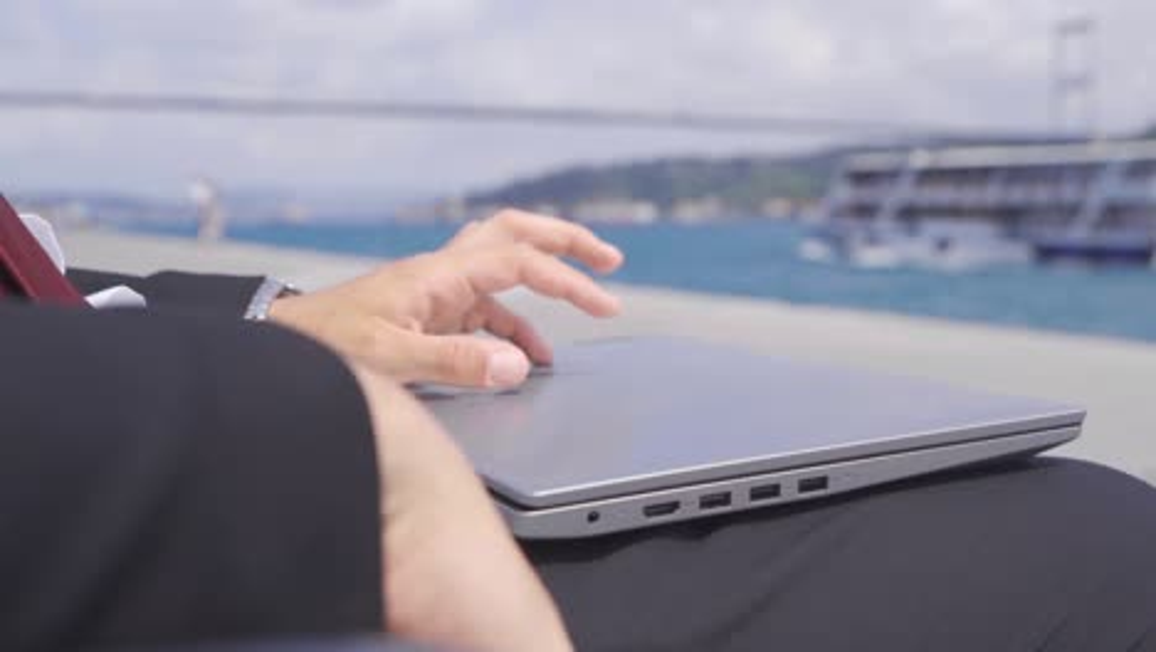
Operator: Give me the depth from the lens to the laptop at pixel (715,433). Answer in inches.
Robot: Roughly 29.2 in.
